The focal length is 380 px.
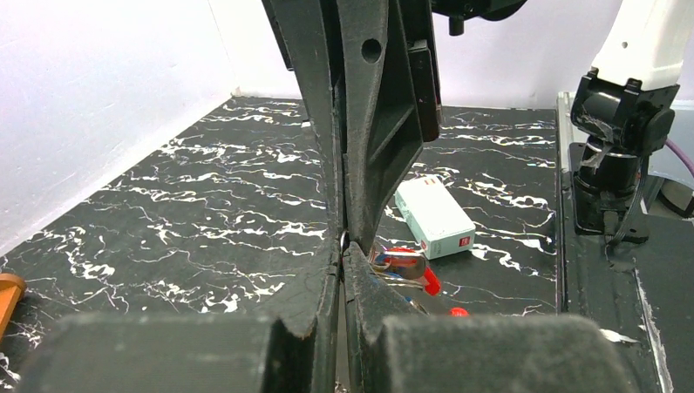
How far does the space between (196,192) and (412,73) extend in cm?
50.2

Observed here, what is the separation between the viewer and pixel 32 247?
53.4cm

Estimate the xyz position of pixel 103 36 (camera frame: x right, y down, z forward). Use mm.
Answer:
(-415, -273, 638)

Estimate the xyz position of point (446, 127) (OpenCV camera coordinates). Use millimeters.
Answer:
(175, -121, 663)

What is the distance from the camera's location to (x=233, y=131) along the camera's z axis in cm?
76.3

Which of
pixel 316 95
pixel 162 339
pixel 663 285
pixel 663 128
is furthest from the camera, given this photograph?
pixel 663 128

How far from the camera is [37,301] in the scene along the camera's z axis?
0.446 metres

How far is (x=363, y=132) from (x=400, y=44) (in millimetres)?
46

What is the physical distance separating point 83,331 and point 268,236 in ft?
1.523

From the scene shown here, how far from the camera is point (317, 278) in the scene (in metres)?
0.101

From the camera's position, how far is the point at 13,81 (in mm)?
533

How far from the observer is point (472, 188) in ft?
1.697

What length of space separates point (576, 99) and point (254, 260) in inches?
16.50

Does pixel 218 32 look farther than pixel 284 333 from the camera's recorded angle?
Yes

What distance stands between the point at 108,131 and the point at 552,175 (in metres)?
0.727

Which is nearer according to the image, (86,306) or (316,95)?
(316,95)

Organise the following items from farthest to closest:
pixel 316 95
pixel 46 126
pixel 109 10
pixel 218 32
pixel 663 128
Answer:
pixel 218 32 → pixel 109 10 → pixel 46 126 → pixel 663 128 → pixel 316 95

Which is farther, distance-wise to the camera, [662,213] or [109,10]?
[109,10]

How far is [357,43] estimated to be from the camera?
0.149m

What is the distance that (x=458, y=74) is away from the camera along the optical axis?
29.26 inches

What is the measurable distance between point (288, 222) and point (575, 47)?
571 millimetres

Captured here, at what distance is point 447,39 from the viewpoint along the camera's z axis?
713 mm

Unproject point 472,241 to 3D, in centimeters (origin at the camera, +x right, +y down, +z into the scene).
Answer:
(13.9, 5.1, 41.9)
